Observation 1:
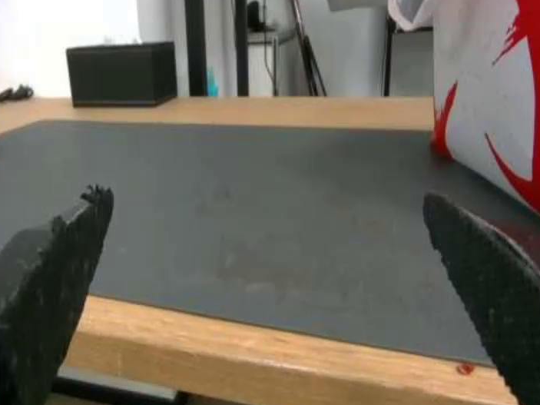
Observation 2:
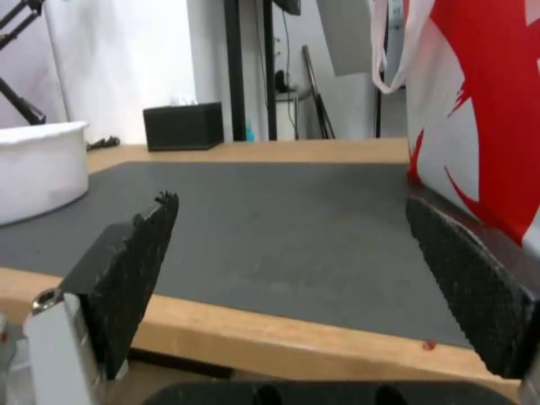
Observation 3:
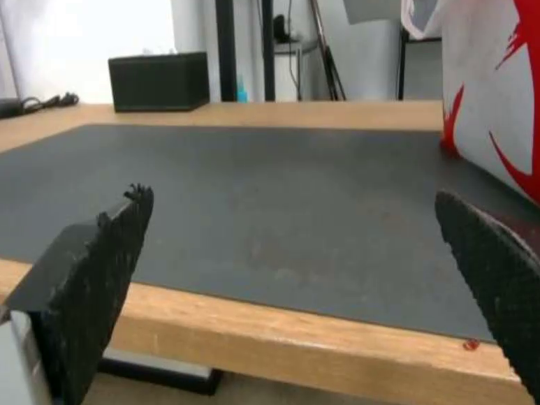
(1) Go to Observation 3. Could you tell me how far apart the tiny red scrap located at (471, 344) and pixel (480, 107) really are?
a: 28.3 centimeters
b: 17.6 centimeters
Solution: b
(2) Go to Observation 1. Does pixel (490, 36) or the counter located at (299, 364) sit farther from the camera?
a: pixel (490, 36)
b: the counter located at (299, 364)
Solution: a
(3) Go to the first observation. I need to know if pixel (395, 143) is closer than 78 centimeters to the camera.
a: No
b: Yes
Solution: b
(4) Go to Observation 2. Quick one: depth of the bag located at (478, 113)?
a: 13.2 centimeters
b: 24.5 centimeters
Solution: b
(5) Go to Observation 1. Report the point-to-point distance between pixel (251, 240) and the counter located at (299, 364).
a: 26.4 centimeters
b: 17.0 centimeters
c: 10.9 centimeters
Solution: c
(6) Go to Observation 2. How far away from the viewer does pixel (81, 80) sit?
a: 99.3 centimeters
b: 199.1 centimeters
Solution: a
